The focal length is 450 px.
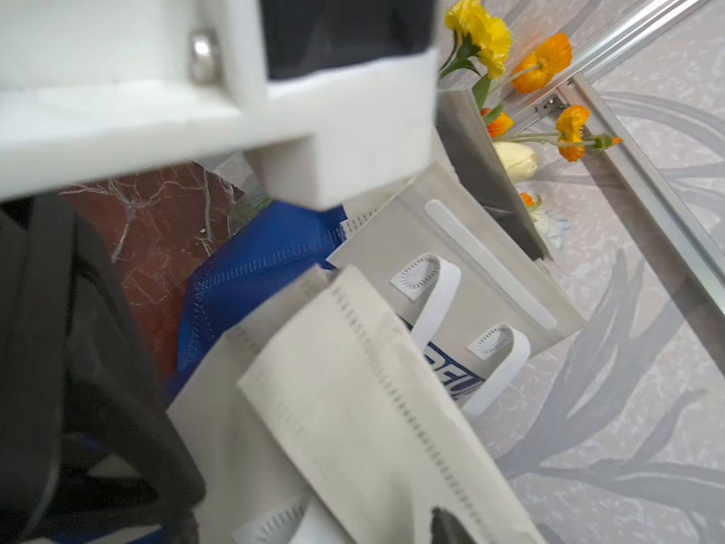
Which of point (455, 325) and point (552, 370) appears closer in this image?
point (455, 325)

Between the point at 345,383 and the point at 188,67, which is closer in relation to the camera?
the point at 188,67

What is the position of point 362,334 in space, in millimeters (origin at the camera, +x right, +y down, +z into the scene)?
(-1, 15, 116)

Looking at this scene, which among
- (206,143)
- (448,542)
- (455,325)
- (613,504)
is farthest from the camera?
(613,504)

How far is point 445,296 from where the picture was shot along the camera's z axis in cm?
28.9

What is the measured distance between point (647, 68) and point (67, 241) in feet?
2.303

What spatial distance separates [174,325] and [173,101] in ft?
1.161

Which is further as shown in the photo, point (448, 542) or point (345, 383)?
point (345, 383)

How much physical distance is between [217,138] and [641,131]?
0.652 m

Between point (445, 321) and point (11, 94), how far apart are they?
0.939ft

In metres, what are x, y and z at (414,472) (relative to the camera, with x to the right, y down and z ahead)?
(0.012, 0.045, 0.111)

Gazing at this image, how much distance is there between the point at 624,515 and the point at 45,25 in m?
0.598

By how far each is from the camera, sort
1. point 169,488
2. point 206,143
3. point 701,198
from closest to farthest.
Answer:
1. point 206,143
2. point 169,488
3. point 701,198

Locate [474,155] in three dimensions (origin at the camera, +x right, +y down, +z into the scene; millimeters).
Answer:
(69, -69, 296)

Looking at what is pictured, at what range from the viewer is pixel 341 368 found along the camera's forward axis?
11.5cm

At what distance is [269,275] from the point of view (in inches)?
12.84

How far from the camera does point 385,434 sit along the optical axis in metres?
0.112

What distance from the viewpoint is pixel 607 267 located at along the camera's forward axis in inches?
22.45

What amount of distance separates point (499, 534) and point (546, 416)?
0.493 metres

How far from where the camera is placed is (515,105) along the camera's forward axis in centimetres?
65.0

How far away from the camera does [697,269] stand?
490mm

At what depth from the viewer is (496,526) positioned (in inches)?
4.44

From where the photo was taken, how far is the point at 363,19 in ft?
0.215
